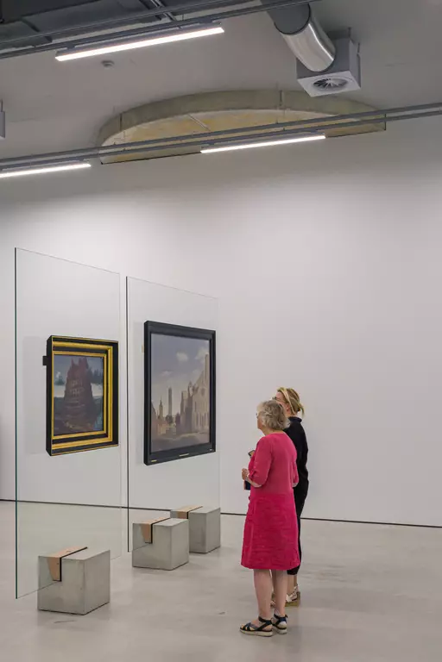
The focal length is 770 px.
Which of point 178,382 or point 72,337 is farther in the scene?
point 178,382

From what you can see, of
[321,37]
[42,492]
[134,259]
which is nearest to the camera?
[42,492]

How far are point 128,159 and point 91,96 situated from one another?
188cm

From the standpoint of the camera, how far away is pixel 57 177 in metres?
11.0

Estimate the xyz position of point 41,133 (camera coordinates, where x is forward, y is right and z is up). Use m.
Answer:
(9.77, -2.29, 2.52)

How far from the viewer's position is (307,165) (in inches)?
377

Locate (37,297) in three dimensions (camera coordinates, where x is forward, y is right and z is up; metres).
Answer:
(5.40, -1.29, 0.23)

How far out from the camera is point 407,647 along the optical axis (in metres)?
4.73

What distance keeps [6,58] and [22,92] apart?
1.83 meters

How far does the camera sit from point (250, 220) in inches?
387

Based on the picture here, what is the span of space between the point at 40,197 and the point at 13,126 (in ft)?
5.23

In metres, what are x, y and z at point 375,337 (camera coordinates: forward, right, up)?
(9.14, 1.84, -0.08)

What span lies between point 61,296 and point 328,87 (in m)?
3.59

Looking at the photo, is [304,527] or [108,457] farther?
[304,527]

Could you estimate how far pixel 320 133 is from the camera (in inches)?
335

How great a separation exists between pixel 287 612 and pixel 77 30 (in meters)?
4.69

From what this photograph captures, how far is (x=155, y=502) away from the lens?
6.89 meters

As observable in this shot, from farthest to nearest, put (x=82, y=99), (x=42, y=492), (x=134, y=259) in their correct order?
(x=134, y=259) → (x=82, y=99) → (x=42, y=492)

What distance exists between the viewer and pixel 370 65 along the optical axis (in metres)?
7.82

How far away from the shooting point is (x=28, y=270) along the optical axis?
17.4 ft

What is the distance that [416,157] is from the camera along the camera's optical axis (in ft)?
29.9

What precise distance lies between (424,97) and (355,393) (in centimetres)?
348

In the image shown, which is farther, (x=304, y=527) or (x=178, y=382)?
(x=304, y=527)
